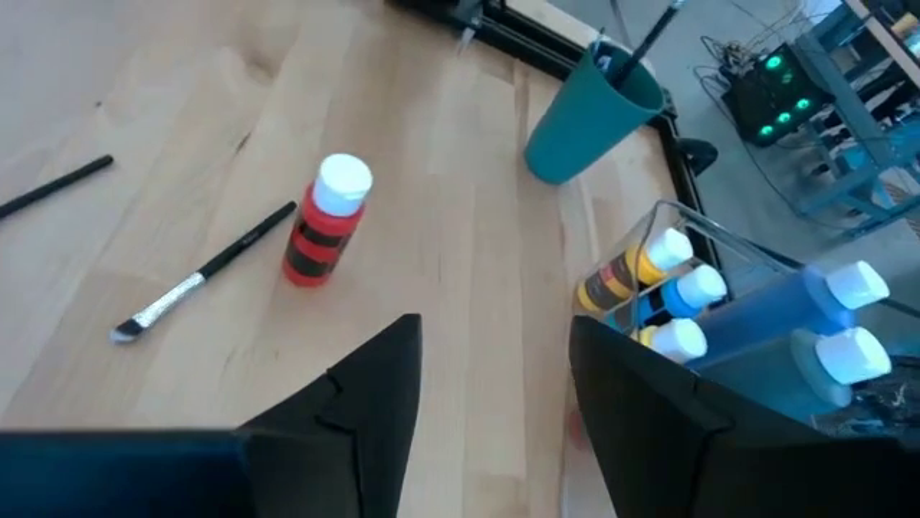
* **the white cap est. width:** 25 millimetres
* **more distant: the white cap or the teal cup:** the teal cup
